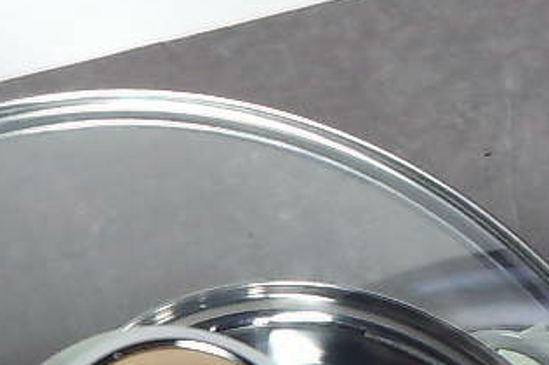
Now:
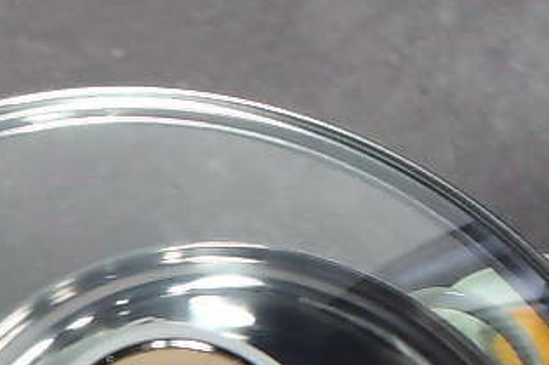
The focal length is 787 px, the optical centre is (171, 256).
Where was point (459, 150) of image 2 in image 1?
[523, 209]
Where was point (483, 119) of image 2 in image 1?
[547, 180]
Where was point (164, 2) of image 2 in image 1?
[240, 69]
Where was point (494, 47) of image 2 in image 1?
out of view
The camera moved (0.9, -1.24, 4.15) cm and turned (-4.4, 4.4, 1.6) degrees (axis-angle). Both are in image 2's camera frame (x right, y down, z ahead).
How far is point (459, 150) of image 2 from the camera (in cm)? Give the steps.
Match in image 1: (523, 209)
Lens distortion: small
Without the rotation = (523, 209) rotated by (4.4, -4.4, -1.6) degrees = (453, 142)
Shift in y = 142 - 150 = -8 px, too small to triangulate
Estimated depth ≈ 60.8 cm
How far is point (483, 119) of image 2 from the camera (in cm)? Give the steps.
Match in image 1: (547, 180)
Lens distortion: small
Without the rotation = (547, 180) rotated by (4.4, -4.4, -1.6) degrees = (476, 112)
Shift in x = 476 - 483 = -7 px, too small to triangulate
Estimated depth ≈ 63.2 cm
